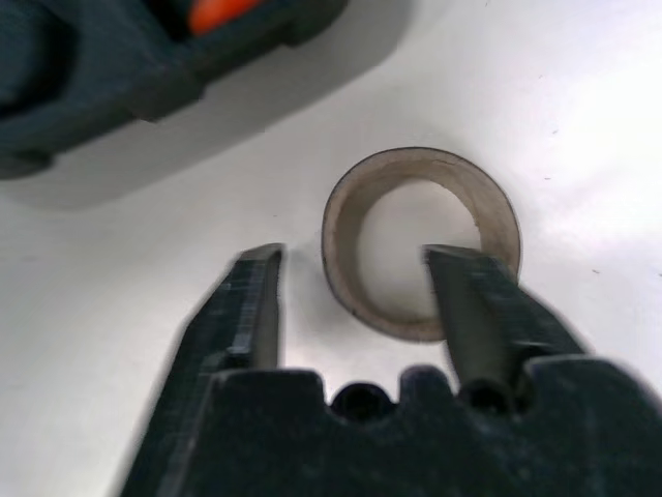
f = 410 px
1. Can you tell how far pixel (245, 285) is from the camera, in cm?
The estimated depth of pixel (245, 285) from the camera is 8.2 centimeters.
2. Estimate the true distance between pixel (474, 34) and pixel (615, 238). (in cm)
Going straight from pixel (474, 34) to pixel (615, 238) covers 7.3 centimeters.
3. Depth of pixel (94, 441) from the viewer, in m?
In camera coordinates, pixel (94, 441) has a depth of 0.112 meters.
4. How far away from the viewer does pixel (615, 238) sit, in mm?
The distance between the lens and pixel (615, 238) is 119 millimeters.
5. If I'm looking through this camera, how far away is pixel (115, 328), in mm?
Pixel (115, 328) is at a depth of 113 millimeters.
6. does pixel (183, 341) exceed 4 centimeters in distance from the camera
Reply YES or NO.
YES
